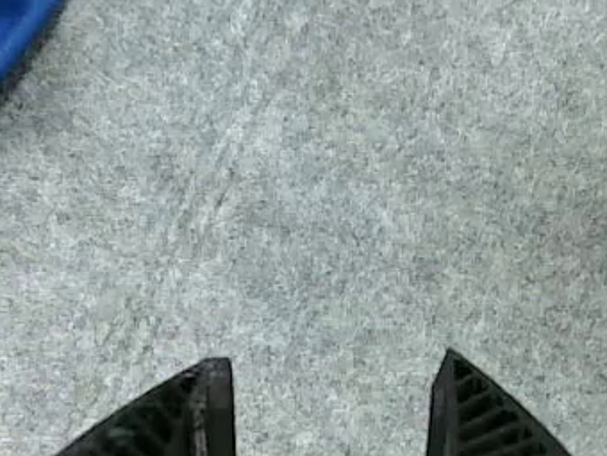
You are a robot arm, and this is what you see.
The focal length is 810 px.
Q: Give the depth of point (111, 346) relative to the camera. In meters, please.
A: Maybe 0.257 meters.
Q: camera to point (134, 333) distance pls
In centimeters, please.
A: Somewhere near 25.7 centimeters.
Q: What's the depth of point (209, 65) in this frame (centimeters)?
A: 24.7 centimeters or so.
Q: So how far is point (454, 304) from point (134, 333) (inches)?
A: 4.0 inches or so.
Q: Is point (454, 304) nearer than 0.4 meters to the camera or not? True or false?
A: True
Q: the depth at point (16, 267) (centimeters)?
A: The camera is 25.3 centimeters from point (16, 267).
